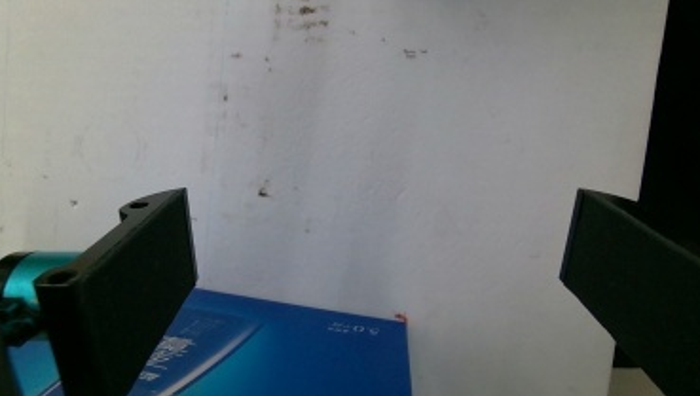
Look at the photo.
<question>I want to know how far the box at (272, 368) is from the camera.</question>
<answer>0.203 meters</answer>
<question>Tell me how far into the scene the spot at (232, 0) sits, measured from the camera.</question>
<answer>0.299 meters</answer>
<question>In the actual world, the spot at (535, 141) is how far from the box at (272, 368)?</question>
<answer>0.222 meters</answer>
<question>What distance is the spot at (469, 55) from the camera at?</question>
<answer>0.285 meters</answer>
<question>From where this photo was taken, how far away is the spot at (55, 88)?</question>
<answer>0.316 meters</answer>
<question>Let me know the depth of the spot at (535, 141).</question>
<answer>0.284 meters</answer>
